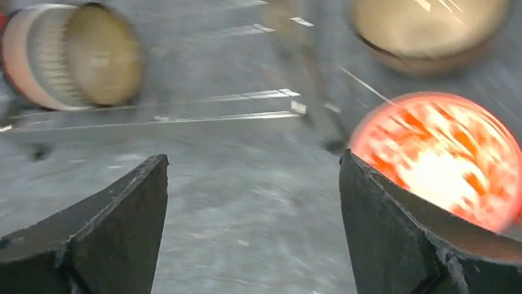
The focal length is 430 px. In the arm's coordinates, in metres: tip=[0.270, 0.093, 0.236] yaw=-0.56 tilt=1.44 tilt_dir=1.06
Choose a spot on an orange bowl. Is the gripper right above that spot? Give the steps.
Orange bowl: pixel (431, 138)
Going straight down, the gripper lands at: (364, 277)
Offset right in the image ≈ 0.070 m
Offset up in the image ≈ 0.094 m
Image right, in the arm's axes = (cos(yaw), sin(yaw)) = (cos(-0.56), sin(-0.56)) = (0.847, -0.531)
Image up, in the arm's axes = (-sin(yaw), cos(yaw)) = (0.531, 0.847)
Move = offset right * image right + offset up * image up = 0.070 * (0.847, -0.531) + 0.094 * (0.531, 0.847) = (0.109, 0.042) m
Target = tip + move = (0.270, 0.093) + (0.109, 0.042) = (0.379, 0.135) m
Distance to move = sqrt(0.109^2 + 0.042^2) = 0.117 m
Lined up (within 0.02 m)? 0.117 >= 0.02, so no
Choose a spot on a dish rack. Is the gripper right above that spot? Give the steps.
Dish rack: pixel (232, 80)
Going straight down, the gripper lands at: (364, 277)
Offset right in the image ≈ -0.120 m
Offset up in the image ≈ 0.220 m
Image right, in the arm's axes = (cos(yaw), sin(yaw)) = (cos(-0.56), sin(-0.56)) = (0.847, -0.531)
Image up, in the arm's axes = (-sin(yaw), cos(yaw)) = (0.531, 0.847)
Move = offset right * image right + offset up * image up = -0.120 * (0.847, -0.531) + 0.220 * (0.531, 0.847) = (0.015, 0.250) m
Target = tip + move = (0.270, 0.093) + (0.015, 0.250) = (0.285, 0.343) m
Distance to move = sqrt(0.015^2 + 0.250^2) = 0.250 m
Lined up (within 0.02 m)? 0.250 >= 0.02, so no
